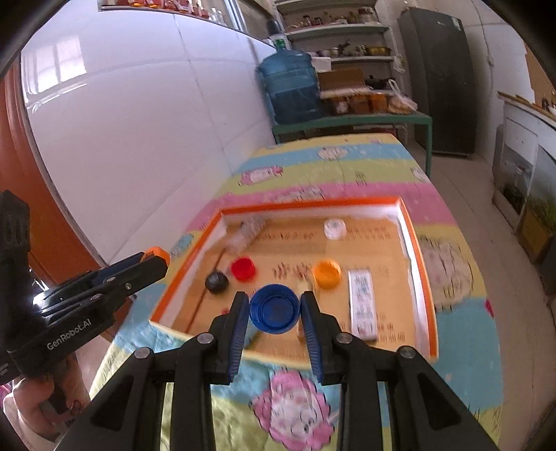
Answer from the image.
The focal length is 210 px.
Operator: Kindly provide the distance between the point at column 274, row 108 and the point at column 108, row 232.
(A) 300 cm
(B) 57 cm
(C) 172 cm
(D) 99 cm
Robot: (D) 99 cm
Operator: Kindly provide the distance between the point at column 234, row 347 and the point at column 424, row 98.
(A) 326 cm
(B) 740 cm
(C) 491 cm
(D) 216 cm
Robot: (D) 216 cm
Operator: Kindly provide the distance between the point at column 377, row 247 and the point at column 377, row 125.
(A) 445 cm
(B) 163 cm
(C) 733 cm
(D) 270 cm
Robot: (B) 163 cm
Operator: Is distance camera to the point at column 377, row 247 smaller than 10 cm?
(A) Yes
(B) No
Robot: (B) No
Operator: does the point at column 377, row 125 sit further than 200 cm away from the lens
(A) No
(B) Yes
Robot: (A) No
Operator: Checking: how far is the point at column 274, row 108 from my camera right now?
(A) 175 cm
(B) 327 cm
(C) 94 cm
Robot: (C) 94 cm
